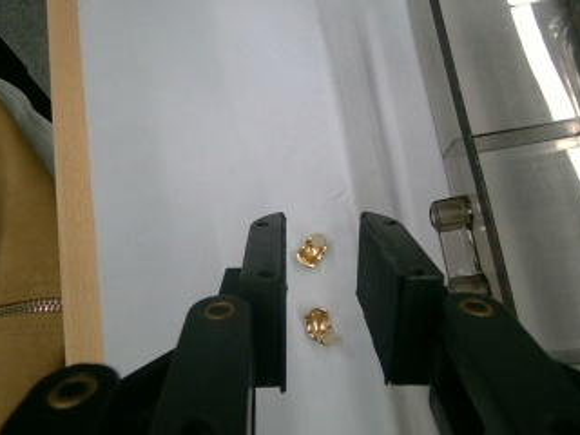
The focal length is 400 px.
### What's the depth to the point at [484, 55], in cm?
Somewhere near 18.1 cm.

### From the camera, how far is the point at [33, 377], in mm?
Looks like 189 mm.

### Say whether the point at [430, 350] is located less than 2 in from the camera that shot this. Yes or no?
no

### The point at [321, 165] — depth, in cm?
Somewhere near 17.6 cm.

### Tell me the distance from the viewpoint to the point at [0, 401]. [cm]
18.5 cm from the camera.

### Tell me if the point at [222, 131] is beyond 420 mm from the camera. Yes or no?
no

